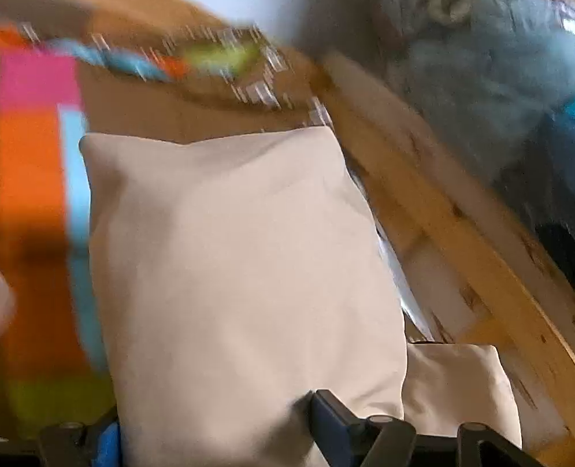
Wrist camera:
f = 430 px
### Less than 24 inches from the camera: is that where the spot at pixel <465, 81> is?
yes

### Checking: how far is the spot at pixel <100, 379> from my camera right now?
around 246 millimetres

